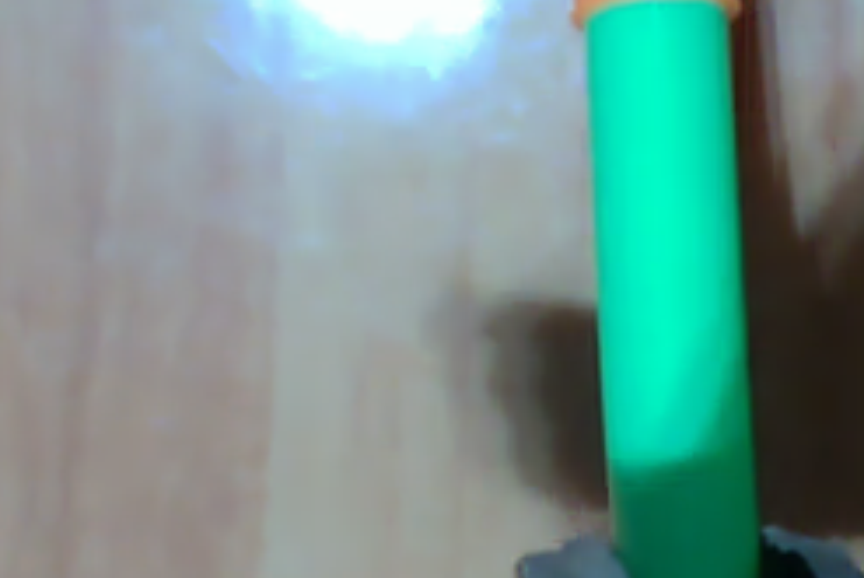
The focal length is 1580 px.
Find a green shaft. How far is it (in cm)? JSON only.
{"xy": [659, 78], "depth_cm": 18.2}
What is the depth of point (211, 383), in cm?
28.5
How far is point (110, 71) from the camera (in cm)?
27.7
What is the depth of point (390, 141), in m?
0.27
